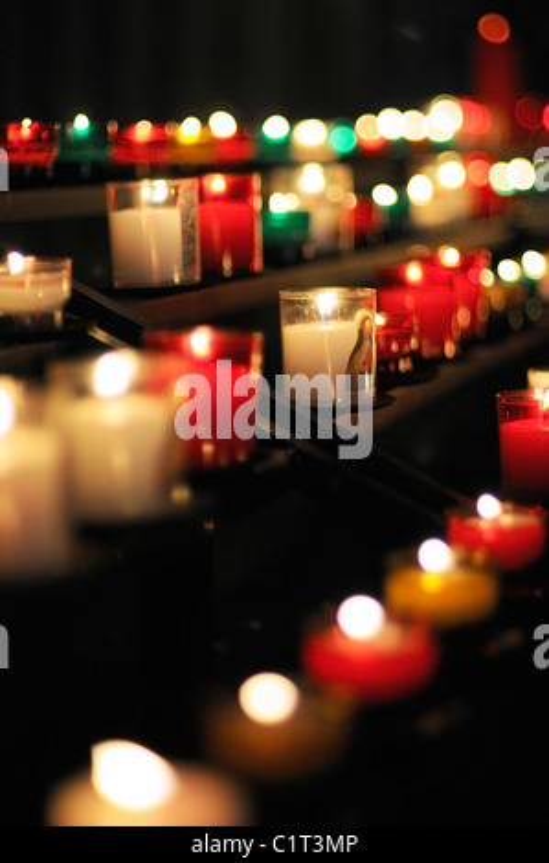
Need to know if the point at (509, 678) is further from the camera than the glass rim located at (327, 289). Nope
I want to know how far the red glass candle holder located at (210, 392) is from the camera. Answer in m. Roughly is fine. 0.85 metres
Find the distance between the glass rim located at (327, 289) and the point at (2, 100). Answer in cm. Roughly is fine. 39 centimetres
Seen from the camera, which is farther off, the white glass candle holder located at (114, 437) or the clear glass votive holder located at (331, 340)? The clear glass votive holder
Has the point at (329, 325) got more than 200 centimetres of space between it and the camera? Nope
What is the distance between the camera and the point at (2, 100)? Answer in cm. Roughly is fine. 138 centimetres
